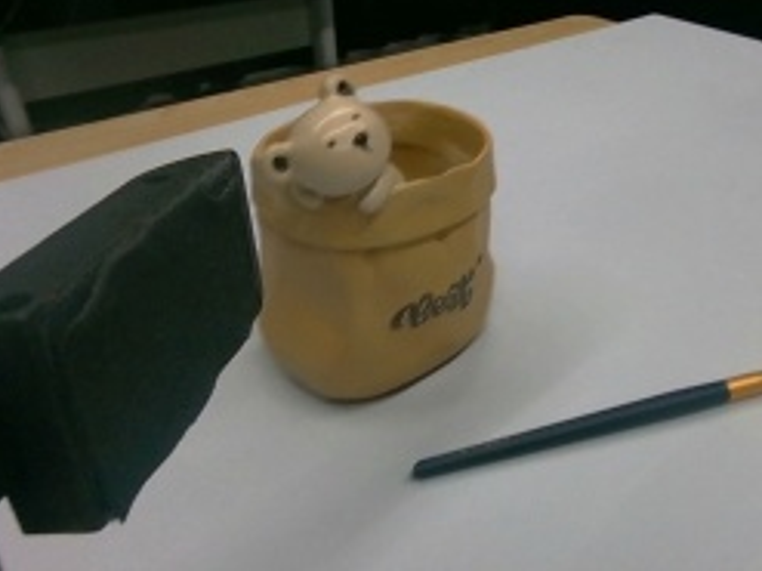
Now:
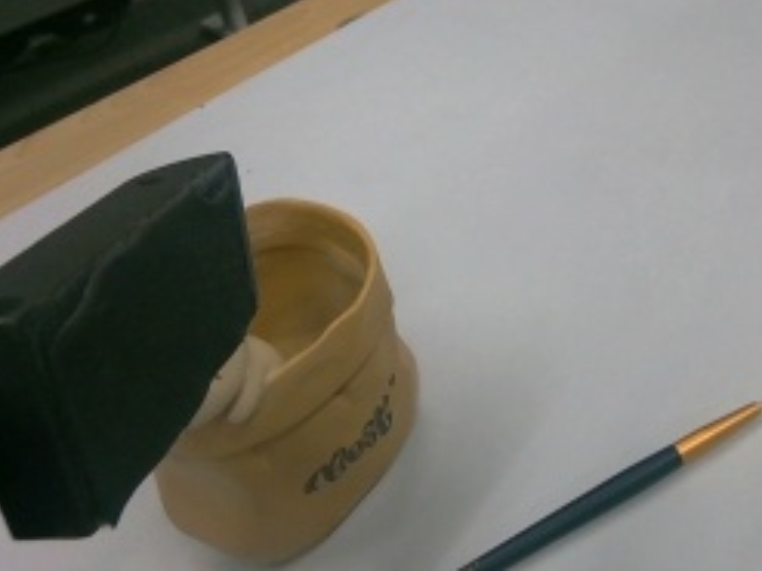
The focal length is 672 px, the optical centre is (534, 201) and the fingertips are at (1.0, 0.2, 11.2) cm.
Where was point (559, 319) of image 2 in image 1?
[623, 284]
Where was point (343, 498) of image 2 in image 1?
[418, 355]
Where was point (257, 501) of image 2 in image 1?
[352, 318]
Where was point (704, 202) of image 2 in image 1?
out of view
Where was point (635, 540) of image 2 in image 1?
[678, 448]
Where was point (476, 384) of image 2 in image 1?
[542, 315]
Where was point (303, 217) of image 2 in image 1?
[429, 116]
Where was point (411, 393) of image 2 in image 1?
[489, 292]
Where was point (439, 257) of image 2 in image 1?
[520, 225]
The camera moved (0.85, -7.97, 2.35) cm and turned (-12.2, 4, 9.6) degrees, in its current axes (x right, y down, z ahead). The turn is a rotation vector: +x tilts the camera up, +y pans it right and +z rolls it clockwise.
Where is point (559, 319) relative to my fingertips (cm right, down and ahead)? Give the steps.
Match in image 1: (623, 284)
Lens distortion: small
With the camera's turn undone = (623, 284) rotated by (12.2, -4, -9.6) degrees = (576, 129)
Shift in y = 129 − 319 = -190 px
Pixels from centre = 129 − 201 = -72 px
Depth = (focal length × move down − pixels from centre × move ahead) ÷ shift = (672 × (-7.97) − (-72) × 2.35) ÷ (-190) = (-5355.84 − (-169.2)) ÷ (-190) = -5186.64 ÷ (-190) = 27.3 cm
Right of the camera = (x − centre x) × depth ÷ focal length = (559 − 534) × 27.3 ÷ 672 = 1.0 cm
Down from the camera = (y − centre y) × depth ÷ focal length = (319 − 201) × 27.3 ÷ 672 = 4.8 cm
Offset = (right, down, depth) − fingertips = (1.0, 4.8, 27.3) − (1.0, 0.2, 11.2) = (0.0, 4.6, 16.1) cm
Between the fingers? no
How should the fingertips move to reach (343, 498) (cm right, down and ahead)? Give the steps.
Match in image 1: (418, 355)
Lens distortion: small
With the camera's turn undone = (418, 355) rotated by (12.2, -4, -9.6) degrees = (388, 232)
Shift in y = 232 − 498 = -266 px
Pixels from centre = 232 − 201 = 31 px
Depth = (focal length × move down − pixels from centre × move ahead) ÷ shift = (672 × (-7.97) − 31 × 2.35) ÷ (-266) = (-5355.84 − 72.85) ÷ (-266) = -5428.69 ÷ (-266) = 20.4 cm
Right of the camera = (x − centre x) × depth ÷ focal length = (343 − 534) × 20.4 ÷ 672 = -5.8 cm
Down from the camera = (y − centre y) × depth ÷ focal length = (498 − 201) × 20.4 ÷ 672 = 9.0 cm
Offset = (right, down, depth) − fingertips = (-5.8, 9.0, 20.4) − (1.0, 0.2, 11.2) = (-6.8, 8.8, 9.2) cm
Between the fingers? no
